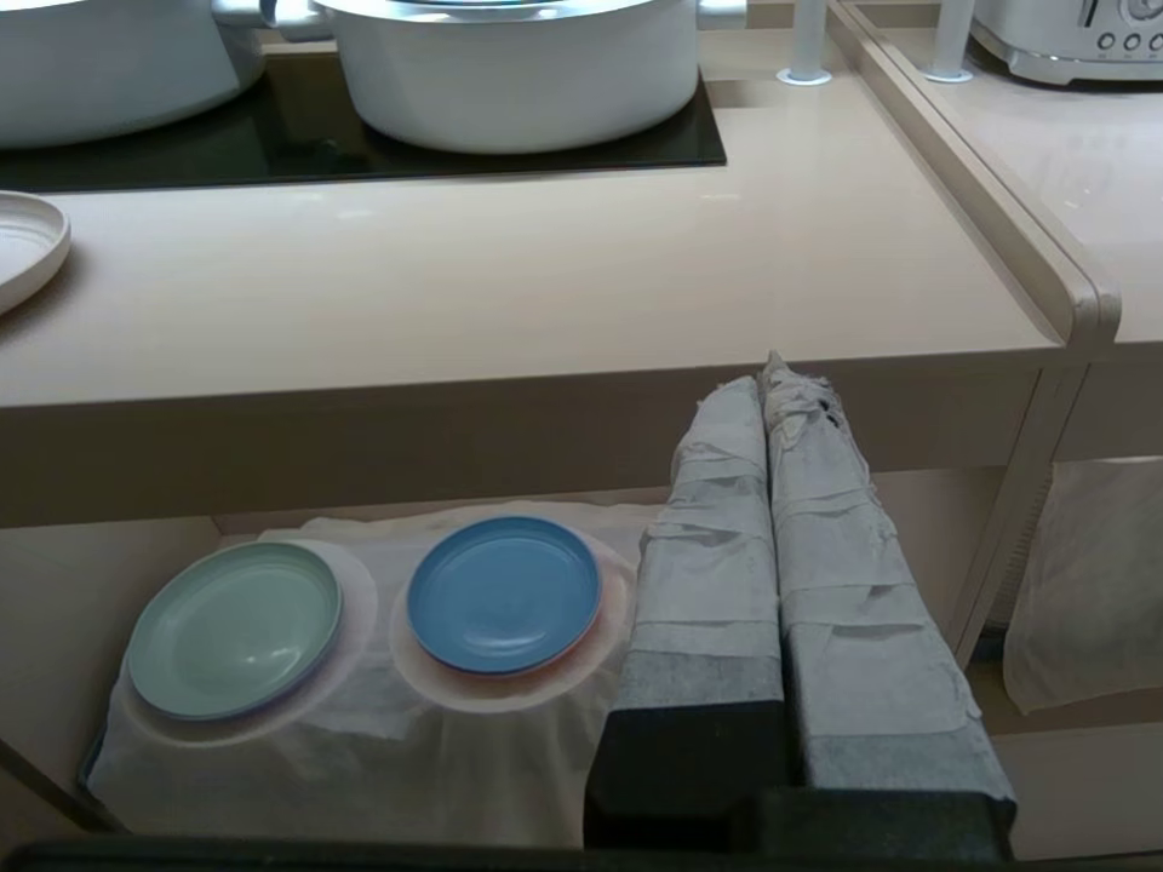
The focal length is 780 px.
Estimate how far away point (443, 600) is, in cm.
79.5
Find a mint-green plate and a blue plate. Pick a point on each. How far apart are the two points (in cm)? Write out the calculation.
Mint-green plate: at (240, 621), depth ≈ 78.1 cm
Blue plate: at (504, 585), depth ≈ 81.2 cm
Gap in the image plane ≈ 26.2 cm
Depth gap = 81.2 - 78.1 = 3.1 cm
Total distance = sqrt(gap in the image plane^2 + depth gap^2) = sqrt(26.2^2 + 3.1^2) = 26.4 cm
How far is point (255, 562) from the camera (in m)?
0.818
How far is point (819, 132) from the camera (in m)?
0.675
